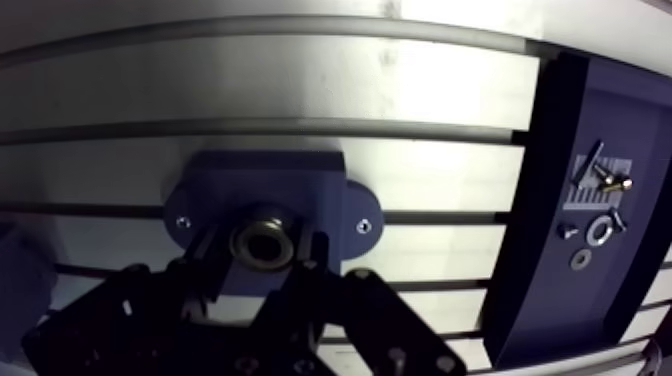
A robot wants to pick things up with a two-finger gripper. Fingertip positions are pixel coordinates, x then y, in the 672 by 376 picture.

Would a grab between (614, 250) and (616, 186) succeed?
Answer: No

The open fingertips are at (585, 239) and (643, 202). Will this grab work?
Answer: Yes

